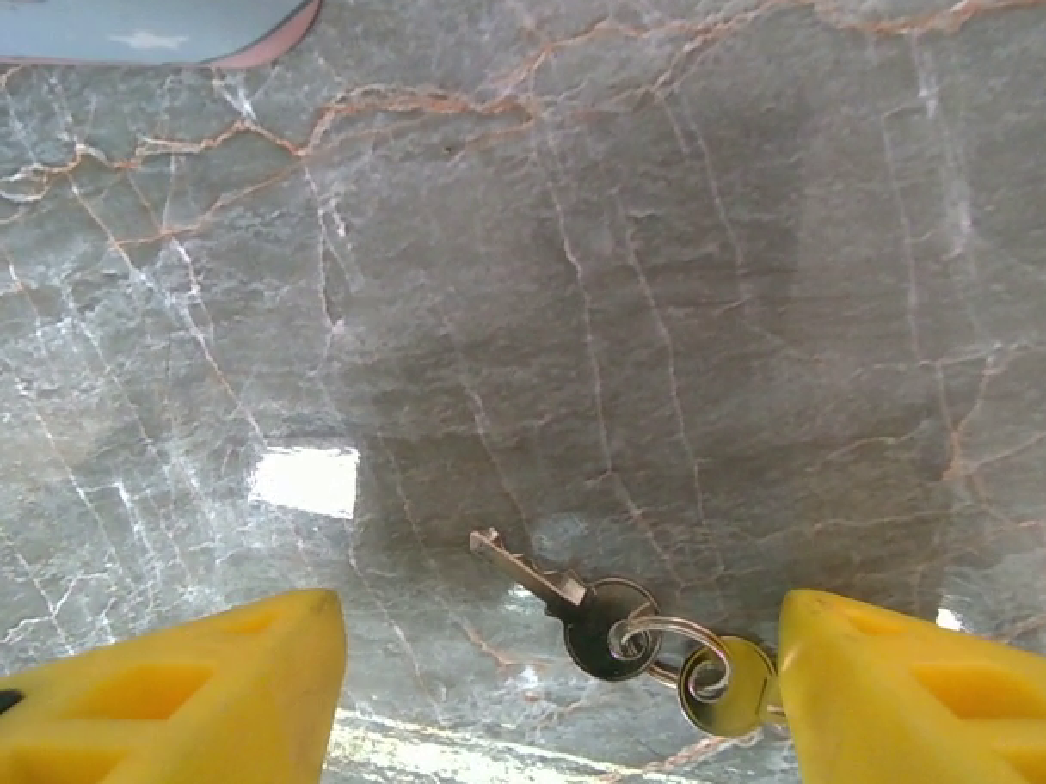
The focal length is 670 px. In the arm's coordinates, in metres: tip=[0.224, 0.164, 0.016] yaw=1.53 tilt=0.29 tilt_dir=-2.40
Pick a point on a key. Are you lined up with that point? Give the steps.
Key: pixel (537, 571)
Spot straight below the gripper: (566, 603)
Error right in the picture ≈ -0.004 m
Error up in the picture ≈ 0.005 m
Picture right, in the arm's axes = (cos(yaw), sin(yaw)) = (cos(1.53), sin(1.53)) = (0.041, 0.999)
Picture up, in the arm's axes = (-sin(yaw), cos(yaw)) = (-0.999, 0.041)
Move = error right × picture right + error up × picture up = -0.004 × (0.041, 0.999) + 0.005 × (-0.999, 0.041) = (-0.005, -0.004) m
Goal = tip + move = (0.224, 0.164) + (-0.005, -0.004) = (0.219, 0.160) m
Distance to move = √((-0.005)² + (-0.004)²) = 0.006 m
Lined up (within 0.02 m)? 0.006 < 0.02, so yes
